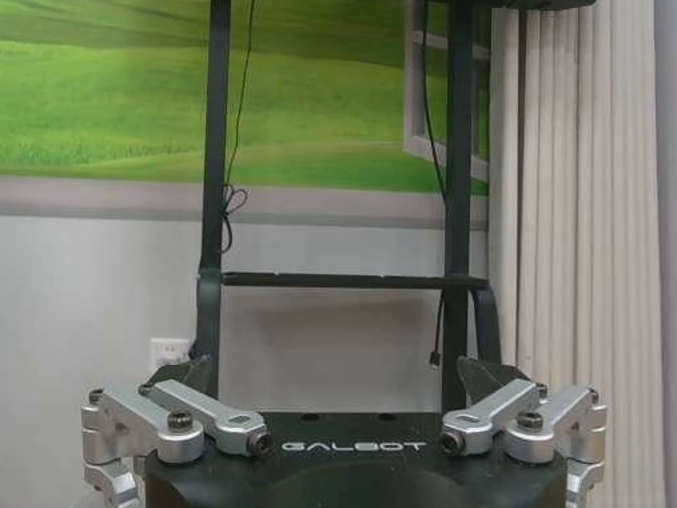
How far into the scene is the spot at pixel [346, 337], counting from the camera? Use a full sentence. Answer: The depth of the spot at pixel [346, 337] is 120.6 cm.
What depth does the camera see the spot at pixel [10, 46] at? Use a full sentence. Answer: Along the camera's viewing axis, the spot at pixel [10, 46] is 106.2 cm out.
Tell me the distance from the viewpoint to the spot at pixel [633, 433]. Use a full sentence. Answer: In camera coordinates, the spot at pixel [633, 433] has a depth of 116.9 cm.
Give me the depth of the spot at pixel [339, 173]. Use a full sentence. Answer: The camera sees the spot at pixel [339, 173] at a depth of 119.8 cm.
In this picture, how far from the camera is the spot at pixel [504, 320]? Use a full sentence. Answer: Along the camera's viewing axis, the spot at pixel [504, 320] is 113.4 cm out.
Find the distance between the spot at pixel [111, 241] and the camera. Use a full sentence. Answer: The distance from the camera to the spot at pixel [111, 241] is 110.4 cm.
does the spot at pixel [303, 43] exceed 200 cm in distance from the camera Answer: No.
